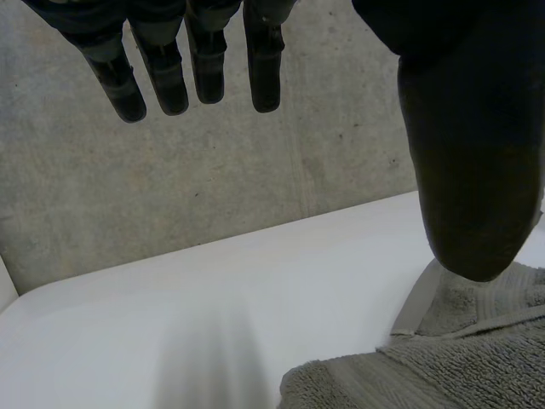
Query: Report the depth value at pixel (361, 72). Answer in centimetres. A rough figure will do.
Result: Depth: 66 centimetres.
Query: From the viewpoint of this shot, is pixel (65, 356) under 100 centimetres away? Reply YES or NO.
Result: YES
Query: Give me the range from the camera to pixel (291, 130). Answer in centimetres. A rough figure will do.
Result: Maybe 66 centimetres.
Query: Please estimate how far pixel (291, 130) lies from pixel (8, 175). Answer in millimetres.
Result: Best guess: 513 millimetres.
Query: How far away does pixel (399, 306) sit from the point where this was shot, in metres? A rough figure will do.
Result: Estimated at 0.36 metres.
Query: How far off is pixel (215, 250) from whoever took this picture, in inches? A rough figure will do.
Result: The camera is 25 inches from pixel (215, 250).
